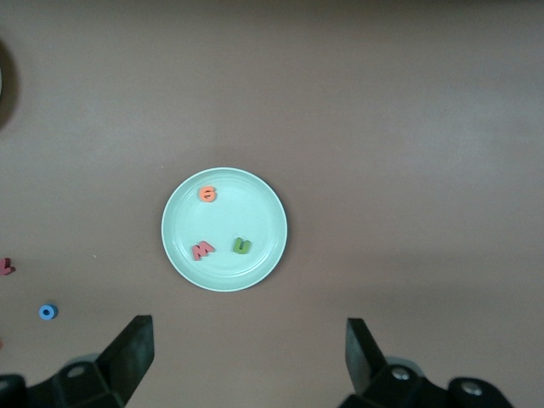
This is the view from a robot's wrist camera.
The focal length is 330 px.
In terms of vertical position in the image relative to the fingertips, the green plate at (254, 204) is further up.
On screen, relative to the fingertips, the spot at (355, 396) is lower.
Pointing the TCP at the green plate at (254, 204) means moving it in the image up.
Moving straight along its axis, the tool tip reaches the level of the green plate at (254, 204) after 37.3 centimetres.
